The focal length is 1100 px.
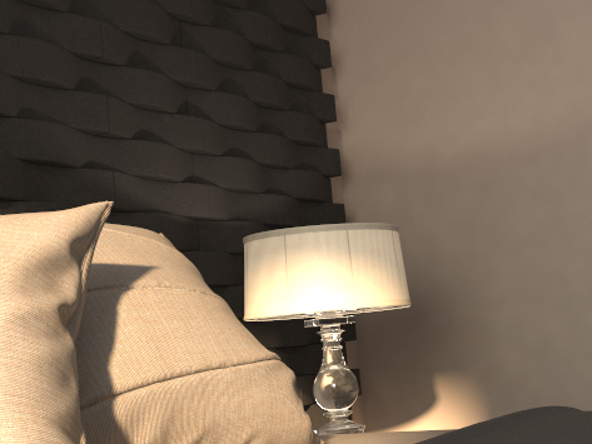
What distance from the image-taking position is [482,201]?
12.8 feet

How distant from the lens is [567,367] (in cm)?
370

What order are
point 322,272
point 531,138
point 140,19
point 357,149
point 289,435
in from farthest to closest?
point 357,149 > point 531,138 > point 140,19 > point 322,272 > point 289,435

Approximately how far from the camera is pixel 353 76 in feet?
13.9

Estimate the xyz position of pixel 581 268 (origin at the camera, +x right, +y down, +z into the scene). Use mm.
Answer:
(973, 155, 3695)

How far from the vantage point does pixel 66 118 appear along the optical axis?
2.96 meters

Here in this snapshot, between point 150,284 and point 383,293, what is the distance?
145 cm

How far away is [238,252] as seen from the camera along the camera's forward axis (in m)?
3.47

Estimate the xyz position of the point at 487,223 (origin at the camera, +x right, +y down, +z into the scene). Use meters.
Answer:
(0.68, 0.00, 3.90)

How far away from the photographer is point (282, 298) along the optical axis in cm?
293

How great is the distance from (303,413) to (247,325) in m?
1.87

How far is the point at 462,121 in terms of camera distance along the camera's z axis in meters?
3.97

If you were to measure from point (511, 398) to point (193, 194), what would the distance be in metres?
1.35

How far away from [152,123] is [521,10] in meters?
1.42

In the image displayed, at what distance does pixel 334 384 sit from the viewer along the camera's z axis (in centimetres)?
303

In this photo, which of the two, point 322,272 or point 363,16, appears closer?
point 322,272

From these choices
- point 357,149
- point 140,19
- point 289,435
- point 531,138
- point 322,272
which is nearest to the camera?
point 289,435

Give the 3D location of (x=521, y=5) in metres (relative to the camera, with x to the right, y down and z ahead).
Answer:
(0.79, -0.77, 3.87)

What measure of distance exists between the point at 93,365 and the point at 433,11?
291 centimetres

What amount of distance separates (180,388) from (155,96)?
186cm

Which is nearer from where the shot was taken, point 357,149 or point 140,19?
point 140,19

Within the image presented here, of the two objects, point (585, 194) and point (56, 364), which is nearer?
point (56, 364)

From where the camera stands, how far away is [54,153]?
2859 millimetres
